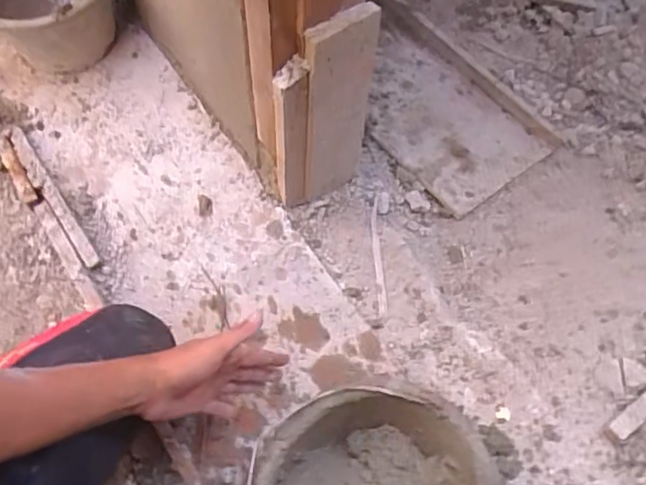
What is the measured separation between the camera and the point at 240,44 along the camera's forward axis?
0.692 m

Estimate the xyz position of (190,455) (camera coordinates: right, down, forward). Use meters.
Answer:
(-0.163, 0.259, 0.737)

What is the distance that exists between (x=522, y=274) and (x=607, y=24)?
66.7 centimetres

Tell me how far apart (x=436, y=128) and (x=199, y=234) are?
0.474 m

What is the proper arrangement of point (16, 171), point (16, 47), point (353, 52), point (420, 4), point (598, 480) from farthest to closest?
point (420, 4) → point (16, 47) → point (16, 171) → point (598, 480) → point (353, 52)

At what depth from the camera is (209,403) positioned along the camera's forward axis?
64.9 cm

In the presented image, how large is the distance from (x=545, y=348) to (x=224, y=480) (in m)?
0.479

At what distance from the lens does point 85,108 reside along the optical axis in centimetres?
92.8

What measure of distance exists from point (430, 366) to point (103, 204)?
53.0cm

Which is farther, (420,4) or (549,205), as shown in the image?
(420,4)

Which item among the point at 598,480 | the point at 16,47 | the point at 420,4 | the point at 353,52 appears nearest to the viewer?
the point at 353,52

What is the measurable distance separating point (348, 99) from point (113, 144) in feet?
1.339

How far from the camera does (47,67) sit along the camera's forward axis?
37.25 inches

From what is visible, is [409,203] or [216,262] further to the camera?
[409,203]

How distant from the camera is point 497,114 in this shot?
3.585 feet

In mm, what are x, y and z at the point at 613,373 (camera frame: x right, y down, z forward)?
(394, 176, 827)

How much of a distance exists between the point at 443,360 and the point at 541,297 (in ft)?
0.688

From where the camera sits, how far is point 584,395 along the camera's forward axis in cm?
81.6

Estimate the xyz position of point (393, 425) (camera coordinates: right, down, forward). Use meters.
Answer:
(0.077, 0.199, 0.665)

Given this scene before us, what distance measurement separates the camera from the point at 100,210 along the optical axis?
868mm

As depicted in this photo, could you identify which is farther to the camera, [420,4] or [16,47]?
[420,4]

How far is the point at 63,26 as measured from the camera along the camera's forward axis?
2.754ft

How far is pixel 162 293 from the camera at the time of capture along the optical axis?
2.691ft
